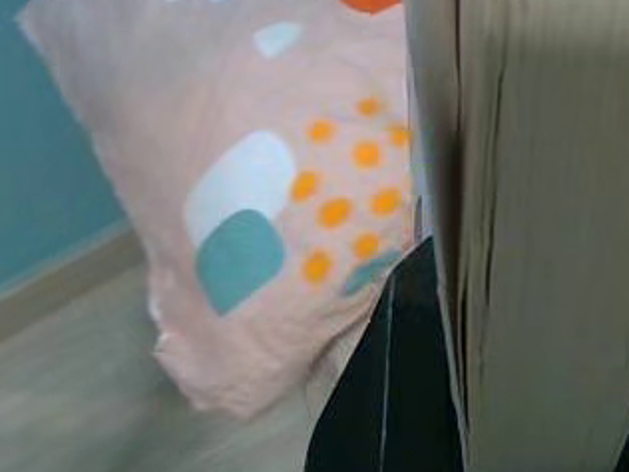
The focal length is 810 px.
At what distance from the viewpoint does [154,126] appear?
461mm

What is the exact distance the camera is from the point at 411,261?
0.091 metres

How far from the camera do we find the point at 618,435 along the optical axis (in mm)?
65

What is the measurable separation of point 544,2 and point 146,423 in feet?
3.151

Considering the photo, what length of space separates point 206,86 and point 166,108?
0.091 feet

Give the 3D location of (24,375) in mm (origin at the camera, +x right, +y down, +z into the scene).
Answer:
(-334, 159, 1040)

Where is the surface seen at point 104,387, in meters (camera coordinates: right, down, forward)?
(-0.235, 0.170, 1.003)

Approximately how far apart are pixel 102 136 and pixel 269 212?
6.40 inches

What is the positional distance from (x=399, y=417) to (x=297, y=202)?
336 mm

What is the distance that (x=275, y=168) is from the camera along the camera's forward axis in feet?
1.349

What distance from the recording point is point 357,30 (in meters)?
0.429

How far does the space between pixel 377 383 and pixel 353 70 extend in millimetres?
358

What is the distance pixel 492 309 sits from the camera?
59 millimetres

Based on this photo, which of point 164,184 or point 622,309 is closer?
point 622,309

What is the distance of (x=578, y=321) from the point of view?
5.9 cm

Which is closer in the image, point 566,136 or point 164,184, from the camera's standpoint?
point 566,136

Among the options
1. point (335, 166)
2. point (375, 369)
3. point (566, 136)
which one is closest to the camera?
point (566, 136)

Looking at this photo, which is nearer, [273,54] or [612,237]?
[612,237]

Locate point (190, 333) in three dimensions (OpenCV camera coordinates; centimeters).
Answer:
(-6.1, 4.8, 43.5)

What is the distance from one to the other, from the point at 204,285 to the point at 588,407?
0.365m

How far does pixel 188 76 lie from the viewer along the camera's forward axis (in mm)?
458

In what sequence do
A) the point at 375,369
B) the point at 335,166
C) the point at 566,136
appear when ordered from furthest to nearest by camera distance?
the point at 335,166 > the point at 375,369 > the point at 566,136

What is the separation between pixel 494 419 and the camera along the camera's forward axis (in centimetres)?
6.5
